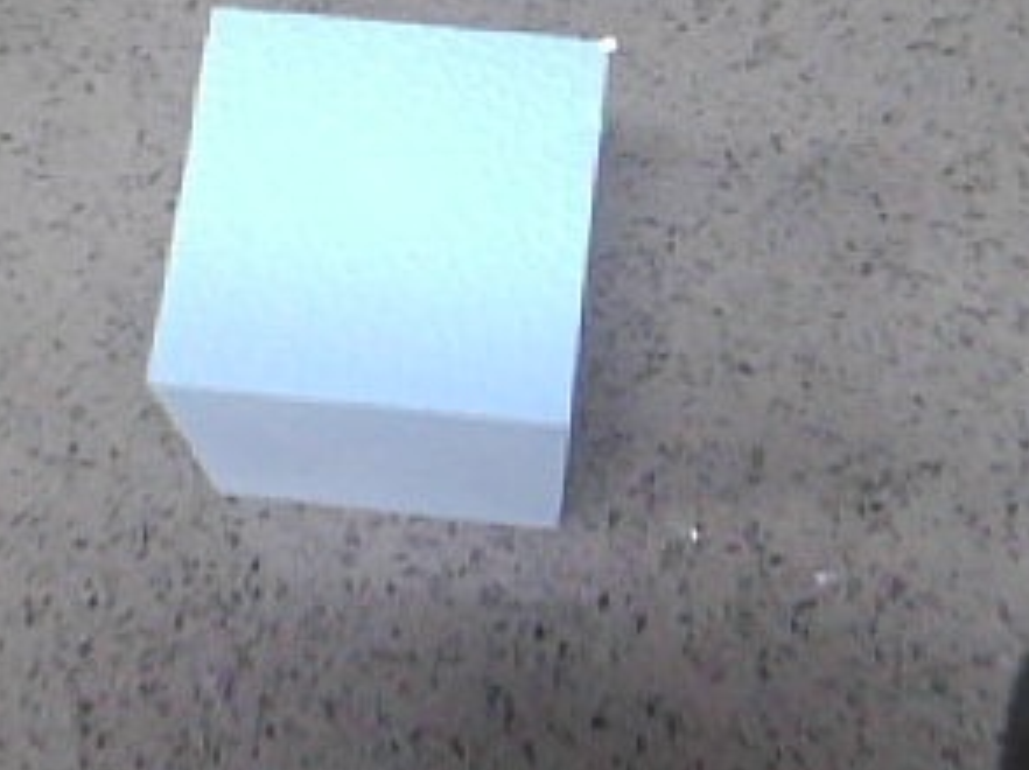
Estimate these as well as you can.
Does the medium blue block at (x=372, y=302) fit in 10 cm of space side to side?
yes
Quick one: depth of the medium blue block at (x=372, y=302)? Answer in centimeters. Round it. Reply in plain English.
The medium blue block at (x=372, y=302) sits 24 cm from the camera.
